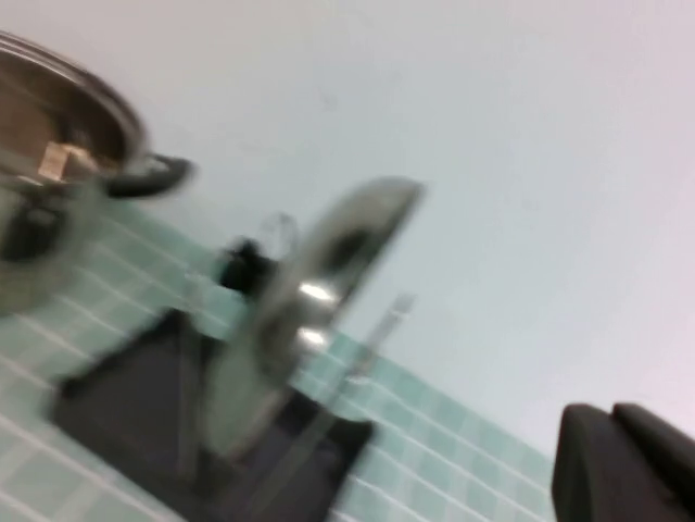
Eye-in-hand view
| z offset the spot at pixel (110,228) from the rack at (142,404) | 5.4 inches |
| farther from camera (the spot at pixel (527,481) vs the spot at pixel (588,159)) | the spot at pixel (527,481) |
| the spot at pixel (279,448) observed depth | 19.3 inches |
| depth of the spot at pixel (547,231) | 21.7 inches |
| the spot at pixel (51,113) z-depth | 22.0 inches |
